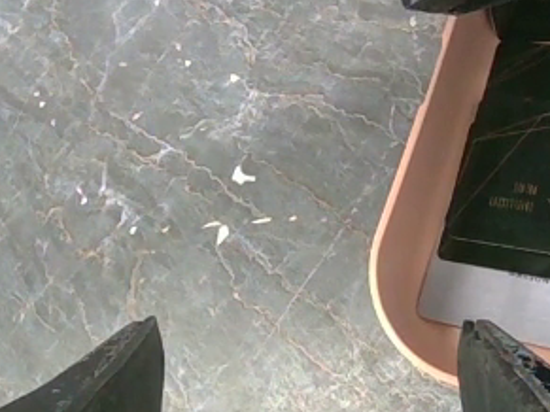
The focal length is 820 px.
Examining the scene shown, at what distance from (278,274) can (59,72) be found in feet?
0.526

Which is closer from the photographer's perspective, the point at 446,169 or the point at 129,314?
the point at 446,169

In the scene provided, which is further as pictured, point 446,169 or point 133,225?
point 133,225

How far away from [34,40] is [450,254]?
244 mm

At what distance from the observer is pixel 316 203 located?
12.39 inches

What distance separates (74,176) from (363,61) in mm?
138

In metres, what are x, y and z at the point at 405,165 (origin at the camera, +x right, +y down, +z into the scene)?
(0.043, -0.013, 0.264)

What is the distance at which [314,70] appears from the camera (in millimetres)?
336

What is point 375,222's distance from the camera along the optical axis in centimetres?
30.2

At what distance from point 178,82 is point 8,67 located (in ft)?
0.332

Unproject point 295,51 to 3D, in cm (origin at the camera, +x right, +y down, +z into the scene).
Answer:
(0.9, -6.4, 34.4)

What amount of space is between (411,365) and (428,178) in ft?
0.212

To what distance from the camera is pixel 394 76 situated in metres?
0.320

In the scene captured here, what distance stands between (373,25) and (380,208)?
80mm

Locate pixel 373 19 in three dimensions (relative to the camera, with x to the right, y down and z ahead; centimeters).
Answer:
(4.0, -7.5, 33.3)

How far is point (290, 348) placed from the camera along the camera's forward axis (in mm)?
298

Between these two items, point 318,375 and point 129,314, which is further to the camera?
point 129,314

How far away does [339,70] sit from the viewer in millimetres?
332

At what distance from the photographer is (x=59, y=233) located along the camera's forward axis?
14.19 inches

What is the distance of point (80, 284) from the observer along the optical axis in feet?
1.136

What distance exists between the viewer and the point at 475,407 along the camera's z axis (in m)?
0.133
